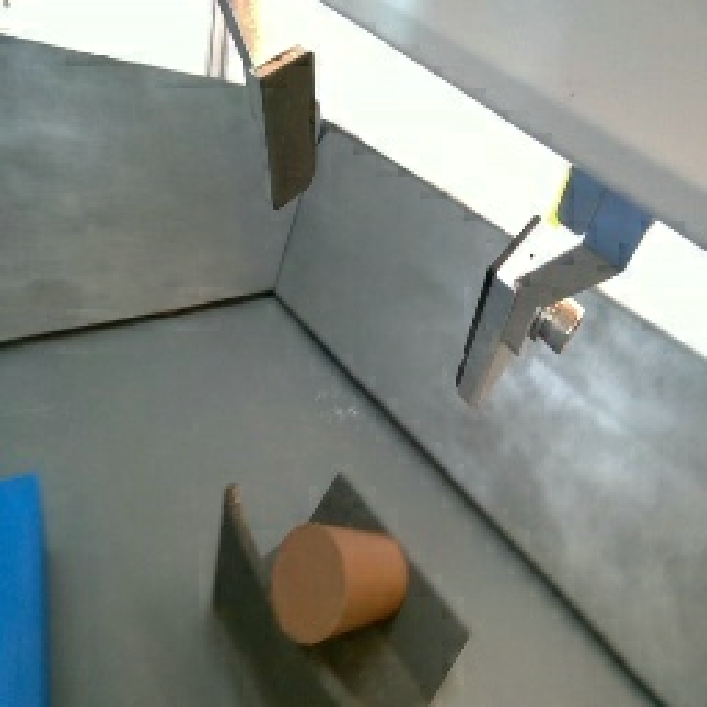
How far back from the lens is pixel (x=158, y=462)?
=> 33.1 cm
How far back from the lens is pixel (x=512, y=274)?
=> 9.9 cm
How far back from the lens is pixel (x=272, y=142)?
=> 12.1 cm
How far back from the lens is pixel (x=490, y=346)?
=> 11.0 cm
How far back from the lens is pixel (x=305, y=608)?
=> 19.9 cm
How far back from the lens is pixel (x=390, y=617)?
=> 27.9 cm
